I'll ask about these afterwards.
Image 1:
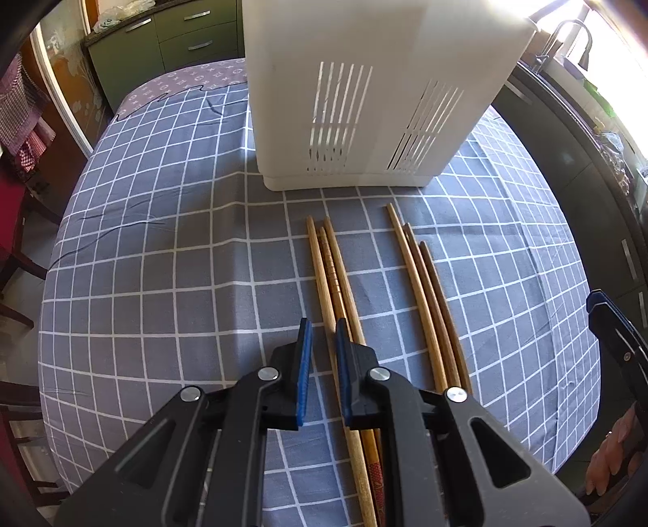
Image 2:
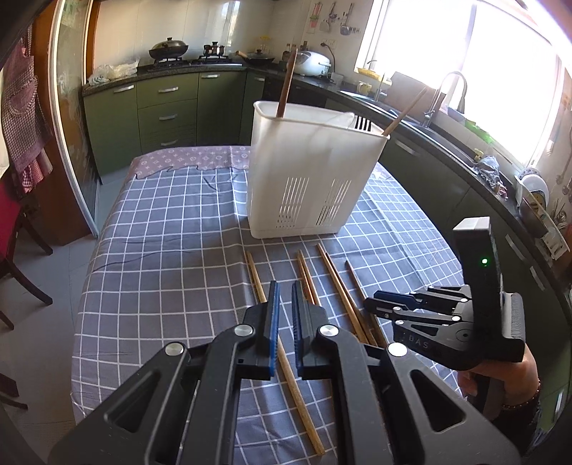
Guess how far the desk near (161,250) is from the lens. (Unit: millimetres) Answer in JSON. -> {"answer_mm": 239}
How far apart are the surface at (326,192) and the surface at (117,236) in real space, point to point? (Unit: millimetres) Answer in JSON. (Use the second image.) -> {"answer_mm": 278}
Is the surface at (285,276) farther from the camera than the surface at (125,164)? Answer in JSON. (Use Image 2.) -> {"answer": false}
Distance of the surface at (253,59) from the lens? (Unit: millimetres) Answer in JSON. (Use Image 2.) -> {"answer_mm": 1418}
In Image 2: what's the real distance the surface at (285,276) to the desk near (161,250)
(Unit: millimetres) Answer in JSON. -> {"answer_mm": 155}
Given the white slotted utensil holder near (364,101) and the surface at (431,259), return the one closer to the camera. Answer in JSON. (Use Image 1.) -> {"answer": "white slotted utensil holder near (364,101)"}
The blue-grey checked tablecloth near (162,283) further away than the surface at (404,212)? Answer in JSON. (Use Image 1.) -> {"answer": false}
